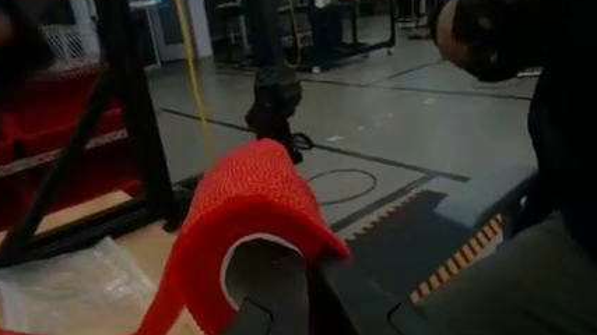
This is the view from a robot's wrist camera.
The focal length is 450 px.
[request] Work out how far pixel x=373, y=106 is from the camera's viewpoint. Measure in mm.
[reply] Approximately 4200 millimetres.
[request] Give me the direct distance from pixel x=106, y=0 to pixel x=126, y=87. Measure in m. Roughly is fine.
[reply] Around 0.11 metres, point to point.
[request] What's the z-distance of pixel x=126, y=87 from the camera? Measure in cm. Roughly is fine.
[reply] Its depth is about 60 centimetres.
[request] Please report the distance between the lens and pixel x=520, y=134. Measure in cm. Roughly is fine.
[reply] The depth is 312 centimetres.
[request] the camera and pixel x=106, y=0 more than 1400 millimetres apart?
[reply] no
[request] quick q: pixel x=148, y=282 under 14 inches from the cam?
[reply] no
